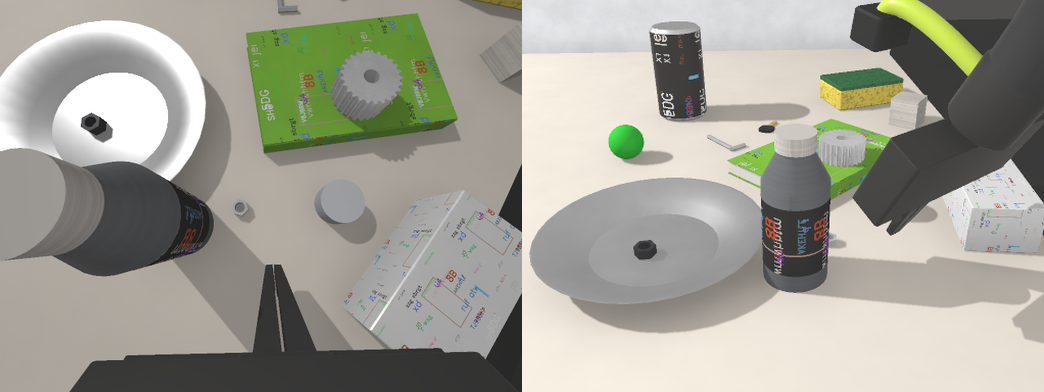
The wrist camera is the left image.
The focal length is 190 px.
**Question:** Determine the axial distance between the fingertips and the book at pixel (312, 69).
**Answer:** Roughly 9.1 cm.

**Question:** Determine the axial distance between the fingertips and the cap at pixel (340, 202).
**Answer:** Roughly 2.8 cm.

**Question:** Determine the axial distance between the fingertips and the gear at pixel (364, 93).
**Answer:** Roughly 5.0 cm.

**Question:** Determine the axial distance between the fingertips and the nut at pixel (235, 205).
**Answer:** Roughly 4.0 cm.

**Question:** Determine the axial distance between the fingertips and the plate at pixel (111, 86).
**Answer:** Roughly 9.9 cm.

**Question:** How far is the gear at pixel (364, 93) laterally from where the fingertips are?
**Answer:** Probably 7.3 cm right.

